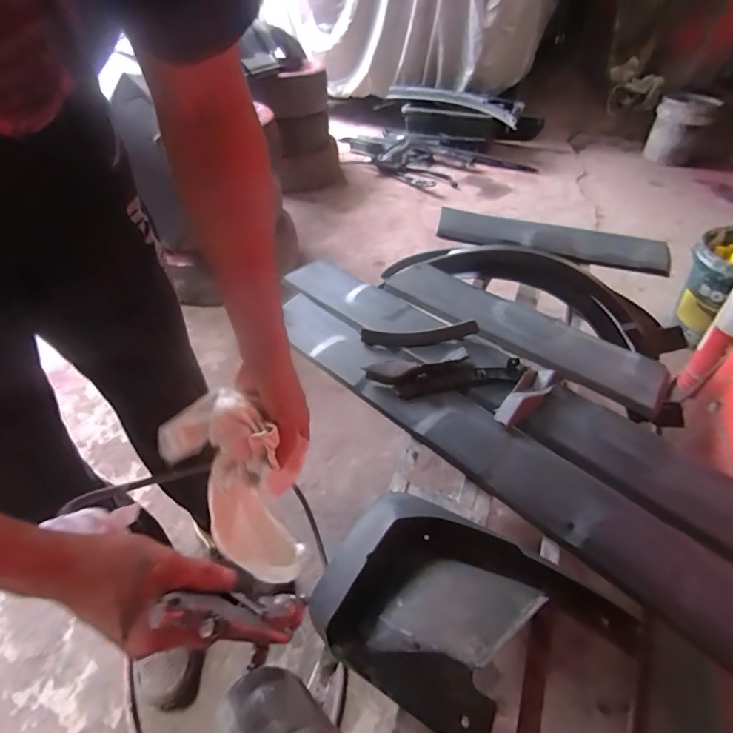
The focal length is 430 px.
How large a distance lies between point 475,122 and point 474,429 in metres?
2.381

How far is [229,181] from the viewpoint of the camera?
1.239ft

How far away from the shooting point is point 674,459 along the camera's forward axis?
712 millimetres

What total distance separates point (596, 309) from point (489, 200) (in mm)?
1431

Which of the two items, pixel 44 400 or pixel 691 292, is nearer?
pixel 44 400

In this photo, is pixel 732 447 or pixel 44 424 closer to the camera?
pixel 44 424

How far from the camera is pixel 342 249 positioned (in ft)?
6.521

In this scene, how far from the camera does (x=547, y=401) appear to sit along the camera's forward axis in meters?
0.785

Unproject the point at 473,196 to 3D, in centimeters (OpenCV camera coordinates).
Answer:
(55.0, -87.3, 221.3)

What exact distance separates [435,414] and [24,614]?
35.74 inches

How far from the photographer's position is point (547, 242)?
1.136 metres

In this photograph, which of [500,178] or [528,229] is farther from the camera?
[500,178]

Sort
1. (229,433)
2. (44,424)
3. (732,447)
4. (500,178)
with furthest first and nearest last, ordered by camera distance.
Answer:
(500,178)
(732,447)
(44,424)
(229,433)

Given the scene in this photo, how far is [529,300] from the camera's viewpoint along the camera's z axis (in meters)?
0.997

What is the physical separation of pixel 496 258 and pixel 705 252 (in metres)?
0.679

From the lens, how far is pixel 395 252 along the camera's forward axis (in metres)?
1.869

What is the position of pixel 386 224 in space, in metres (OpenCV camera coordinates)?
(0.097, -0.699, 2.122)

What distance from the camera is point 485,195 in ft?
7.247

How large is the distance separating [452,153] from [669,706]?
256.3 cm

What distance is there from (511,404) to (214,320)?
1131 mm

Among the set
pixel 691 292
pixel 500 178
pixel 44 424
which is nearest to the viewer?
pixel 44 424

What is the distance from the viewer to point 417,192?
7.346 feet

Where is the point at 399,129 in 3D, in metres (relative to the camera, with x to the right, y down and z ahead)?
(0.193, -1.392, 2.526)
